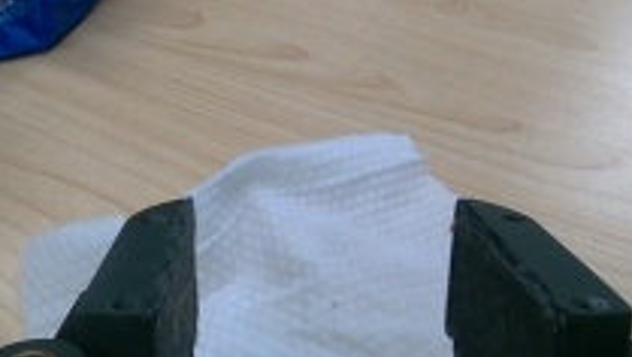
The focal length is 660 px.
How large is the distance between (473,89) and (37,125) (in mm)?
159

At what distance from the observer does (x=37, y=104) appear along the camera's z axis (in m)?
0.240

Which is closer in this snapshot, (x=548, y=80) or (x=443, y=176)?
(x=443, y=176)

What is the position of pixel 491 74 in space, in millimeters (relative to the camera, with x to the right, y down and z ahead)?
(65, -39, 253)

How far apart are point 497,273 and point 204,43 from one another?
0.667 ft

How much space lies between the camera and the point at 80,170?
0.218m

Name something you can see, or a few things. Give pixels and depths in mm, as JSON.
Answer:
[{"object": "tissue", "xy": [319, 225], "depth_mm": 202}]

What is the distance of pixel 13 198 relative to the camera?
0.688 feet

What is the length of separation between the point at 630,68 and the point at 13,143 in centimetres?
22.8

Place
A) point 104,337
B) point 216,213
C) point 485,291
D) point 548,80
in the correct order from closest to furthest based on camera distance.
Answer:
point 104,337, point 485,291, point 216,213, point 548,80

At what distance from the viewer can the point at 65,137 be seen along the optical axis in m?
0.229

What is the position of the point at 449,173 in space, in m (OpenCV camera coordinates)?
(0.043, -0.001, 0.219)

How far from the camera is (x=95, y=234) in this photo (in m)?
0.194

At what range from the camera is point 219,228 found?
0.649 ft

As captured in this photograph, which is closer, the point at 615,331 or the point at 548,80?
the point at 615,331

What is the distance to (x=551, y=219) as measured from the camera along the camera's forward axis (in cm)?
20.6

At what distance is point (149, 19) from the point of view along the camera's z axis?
0.276 metres

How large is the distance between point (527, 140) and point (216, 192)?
4.22 inches
